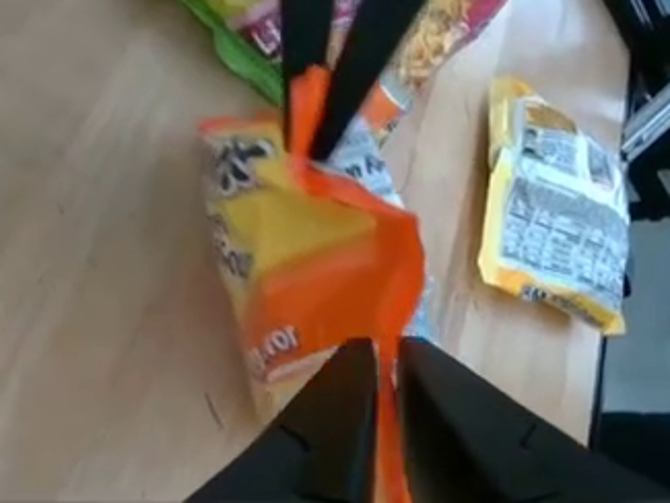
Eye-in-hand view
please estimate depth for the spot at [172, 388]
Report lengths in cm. Depth: 20.7 cm.
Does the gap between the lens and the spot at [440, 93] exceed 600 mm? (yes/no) no
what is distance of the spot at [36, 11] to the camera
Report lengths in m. The spot at [36, 11] sits about 0.188 m away.
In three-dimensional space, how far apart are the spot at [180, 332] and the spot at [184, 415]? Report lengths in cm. ~2.6 cm
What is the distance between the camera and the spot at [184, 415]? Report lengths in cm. It's 21.0 cm away.
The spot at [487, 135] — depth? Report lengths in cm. About 38.0 cm from the camera.
